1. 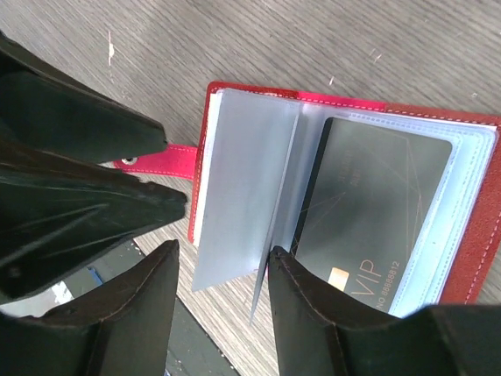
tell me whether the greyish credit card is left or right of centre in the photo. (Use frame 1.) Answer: Right.
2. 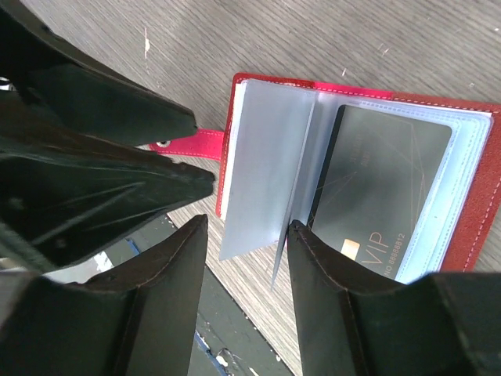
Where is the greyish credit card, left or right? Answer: Right.
